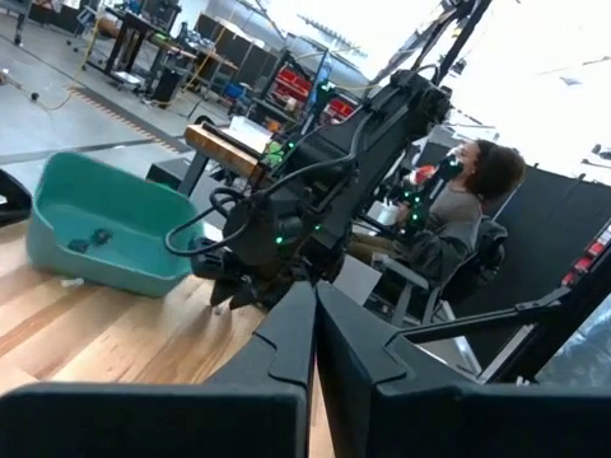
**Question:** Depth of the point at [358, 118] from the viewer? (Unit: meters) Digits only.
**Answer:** 0.503

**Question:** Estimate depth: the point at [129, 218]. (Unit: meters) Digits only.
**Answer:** 0.616

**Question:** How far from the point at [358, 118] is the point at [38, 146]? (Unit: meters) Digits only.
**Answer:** 2.976

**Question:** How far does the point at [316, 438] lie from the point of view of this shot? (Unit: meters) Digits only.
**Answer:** 0.454

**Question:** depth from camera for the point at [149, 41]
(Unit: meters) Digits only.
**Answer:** 5.135

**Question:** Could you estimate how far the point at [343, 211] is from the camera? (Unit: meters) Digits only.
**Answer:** 0.598

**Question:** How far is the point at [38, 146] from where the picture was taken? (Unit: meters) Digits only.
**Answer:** 2.737

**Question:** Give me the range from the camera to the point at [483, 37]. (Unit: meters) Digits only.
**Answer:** 4.430

